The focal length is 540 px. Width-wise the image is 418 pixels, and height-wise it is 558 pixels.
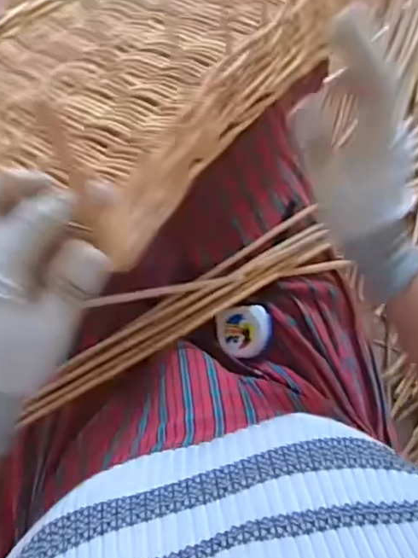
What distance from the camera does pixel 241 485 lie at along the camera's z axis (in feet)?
0.925

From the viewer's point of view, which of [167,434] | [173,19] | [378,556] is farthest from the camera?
[173,19]

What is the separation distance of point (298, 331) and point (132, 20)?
412 millimetres

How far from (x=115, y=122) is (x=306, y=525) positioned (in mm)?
376

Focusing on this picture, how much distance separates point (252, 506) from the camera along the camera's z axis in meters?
0.266

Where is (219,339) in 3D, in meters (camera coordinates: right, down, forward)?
(0.011, 0.060, 0.528)

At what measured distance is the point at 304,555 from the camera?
9.28 inches

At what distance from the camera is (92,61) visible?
0.586 meters

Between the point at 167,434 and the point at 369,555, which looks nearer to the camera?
the point at 369,555

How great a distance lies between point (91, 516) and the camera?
0.282m

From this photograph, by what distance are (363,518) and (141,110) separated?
0.392 metres

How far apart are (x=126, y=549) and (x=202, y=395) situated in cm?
18.6

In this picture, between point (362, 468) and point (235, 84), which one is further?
point (235, 84)

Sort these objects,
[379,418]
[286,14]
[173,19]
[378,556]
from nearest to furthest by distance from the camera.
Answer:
1. [378,556]
2. [286,14]
3. [379,418]
4. [173,19]

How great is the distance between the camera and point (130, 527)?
270 mm

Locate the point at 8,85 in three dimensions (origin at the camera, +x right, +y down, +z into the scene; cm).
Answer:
(-20.4, -19.5, 57.2)

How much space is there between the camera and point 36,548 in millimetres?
274

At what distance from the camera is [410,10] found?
3.220 ft

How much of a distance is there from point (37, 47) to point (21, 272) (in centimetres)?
38.3

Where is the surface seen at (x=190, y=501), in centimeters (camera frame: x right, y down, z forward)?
(-1.0, 11.8, 28.0)

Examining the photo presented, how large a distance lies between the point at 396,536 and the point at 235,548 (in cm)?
7.5

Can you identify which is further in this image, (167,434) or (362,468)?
(167,434)

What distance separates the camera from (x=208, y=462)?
0.305 meters
